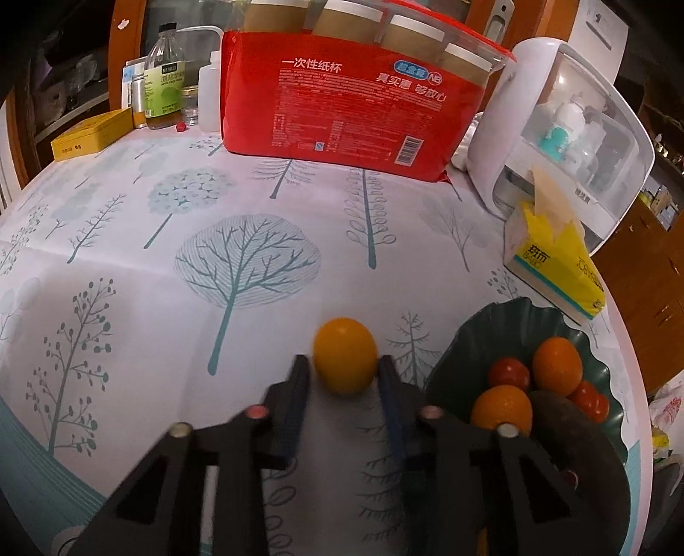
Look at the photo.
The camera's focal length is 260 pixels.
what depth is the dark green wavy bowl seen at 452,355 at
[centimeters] Approximately 12.0 cm.
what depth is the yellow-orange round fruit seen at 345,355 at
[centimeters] Approximately 11.1 cm.
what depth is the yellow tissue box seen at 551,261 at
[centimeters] Approximately 19.2 cm.
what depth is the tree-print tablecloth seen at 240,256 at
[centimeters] Approximately 16.4 cm.
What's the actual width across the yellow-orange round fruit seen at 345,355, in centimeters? Somewhere near 2.9 cm.
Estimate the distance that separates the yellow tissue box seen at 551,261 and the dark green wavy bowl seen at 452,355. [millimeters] Approximately 176 mm.
